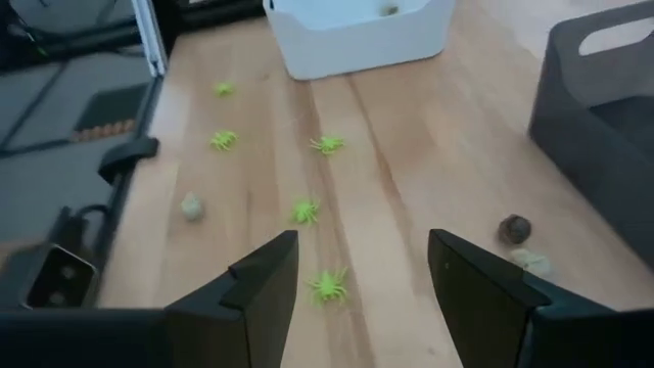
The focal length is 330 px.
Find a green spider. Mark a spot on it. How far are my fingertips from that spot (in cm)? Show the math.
Where the fingertips would meet: at (361, 240), depth ~ 10.9 cm
Green spider: at (328, 287), depth ~ 21.5 cm
Forward = object depth - fingertip depth = 21.5 - 10.9 = 10.6 cm
Right of the fingertips ~ -1.1 cm
Down from the fingertips ~ 4.9 cm
Total distance = sqrt(forward**2 + right**2 + down**2) = sqrt(10.6**2 + (-1.1)**2 + 4.9**2) = 11.7 cm
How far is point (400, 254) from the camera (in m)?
0.224
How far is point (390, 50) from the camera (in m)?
0.354
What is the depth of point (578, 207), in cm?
22.7
